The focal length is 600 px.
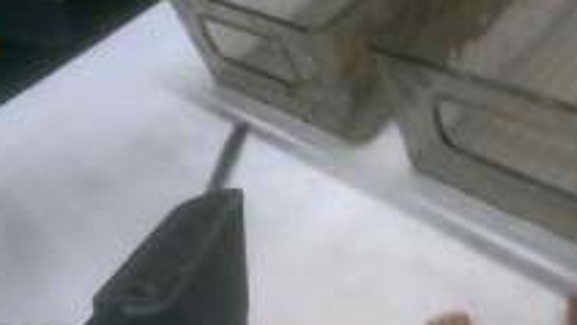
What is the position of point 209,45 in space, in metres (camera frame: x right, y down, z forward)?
(-0.047, -0.072, 0.380)

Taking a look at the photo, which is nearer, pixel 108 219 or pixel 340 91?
pixel 340 91

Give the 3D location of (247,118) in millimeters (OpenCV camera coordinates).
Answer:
(-24, -27, 381)

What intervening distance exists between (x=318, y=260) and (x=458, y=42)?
0.13m

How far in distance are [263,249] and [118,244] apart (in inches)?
3.57

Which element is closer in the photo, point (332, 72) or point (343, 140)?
point (332, 72)

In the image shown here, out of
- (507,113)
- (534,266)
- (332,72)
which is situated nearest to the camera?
(507,113)

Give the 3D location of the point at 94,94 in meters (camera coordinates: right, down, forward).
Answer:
(-0.144, -0.051, 0.473)

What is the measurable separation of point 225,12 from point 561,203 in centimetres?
20.2

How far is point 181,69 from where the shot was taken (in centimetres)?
45.4

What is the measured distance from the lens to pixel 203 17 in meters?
0.36

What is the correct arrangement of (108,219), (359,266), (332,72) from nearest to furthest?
1. (359,266)
2. (332,72)
3. (108,219)

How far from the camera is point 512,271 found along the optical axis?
23.6 centimetres

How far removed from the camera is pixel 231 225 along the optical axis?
89 millimetres

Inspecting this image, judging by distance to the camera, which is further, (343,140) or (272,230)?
(343,140)

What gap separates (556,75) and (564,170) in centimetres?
10.0

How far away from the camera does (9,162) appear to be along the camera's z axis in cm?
44.3

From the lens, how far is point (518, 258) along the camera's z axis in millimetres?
239

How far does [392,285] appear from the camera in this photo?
10.00 inches

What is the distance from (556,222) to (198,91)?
0.878 ft

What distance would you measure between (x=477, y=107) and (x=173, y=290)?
177 mm

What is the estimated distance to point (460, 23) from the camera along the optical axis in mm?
288

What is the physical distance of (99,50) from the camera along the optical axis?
525mm
